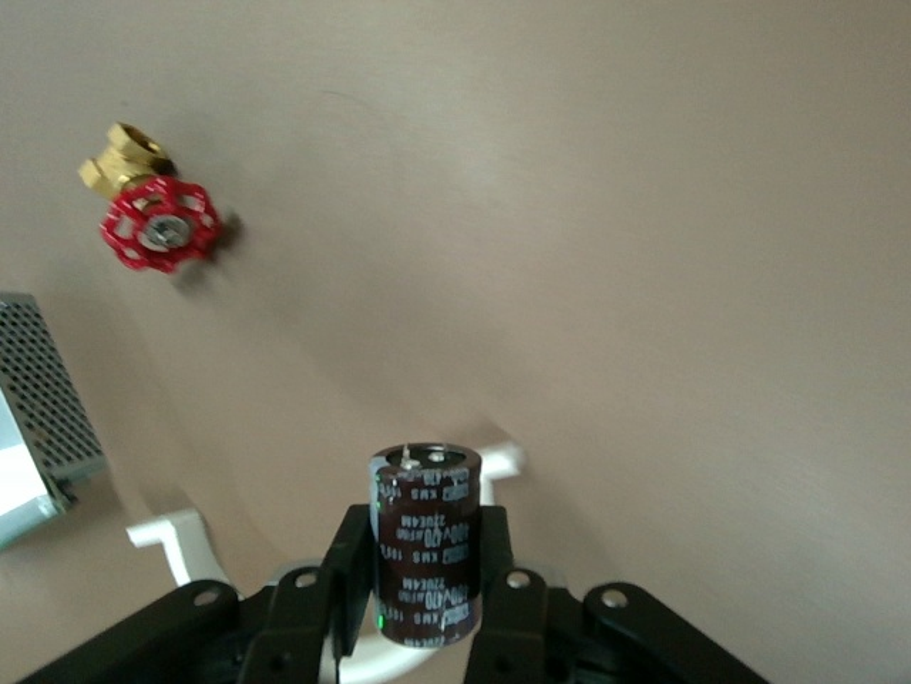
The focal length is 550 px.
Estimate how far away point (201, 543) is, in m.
0.28
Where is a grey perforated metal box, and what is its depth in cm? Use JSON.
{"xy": [44, 413], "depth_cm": 28.6}
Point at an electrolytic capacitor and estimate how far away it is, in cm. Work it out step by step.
Pixel: (424, 540)
Endpoints: (426, 443), (426, 647)
Span in pixels = 647 - 443 = 204 px
Actual span ≈ 5.0 cm
Depth = focal length * actual span / span in pixels = 550 * 5.0 / 204 = 13.5 cm
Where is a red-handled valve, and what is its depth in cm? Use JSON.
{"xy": [161, 228], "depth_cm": 25.2}
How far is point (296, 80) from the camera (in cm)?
27.1
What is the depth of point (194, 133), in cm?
28.4
